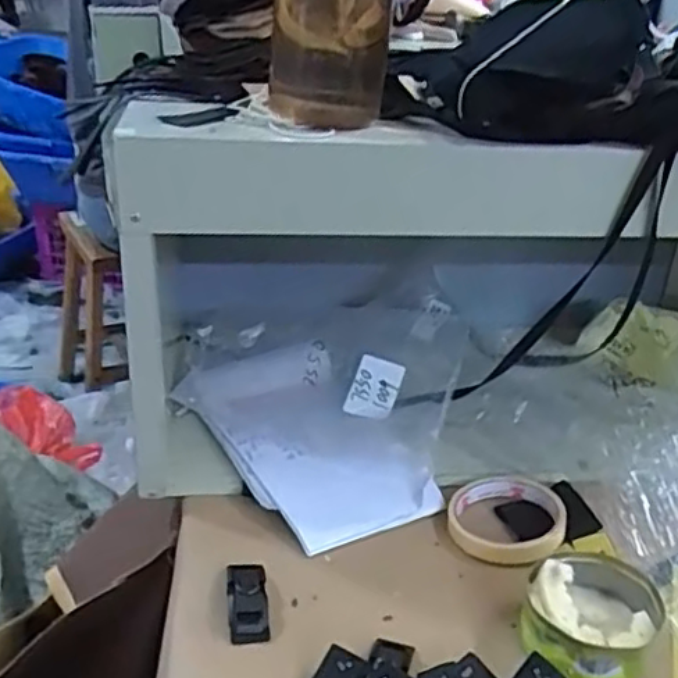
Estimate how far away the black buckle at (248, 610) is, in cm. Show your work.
Edge pixels: (245, 564), (250, 645)
Actual size ≈ 5.2 cm
Size in pixels = √((250 - 245)² + (645 - 564)²) = 81 px
Focal length ≈ 800 px
Depth = focal length · actual size / size in pixels = 800 · 5.2 / 81 = 51.4 cm
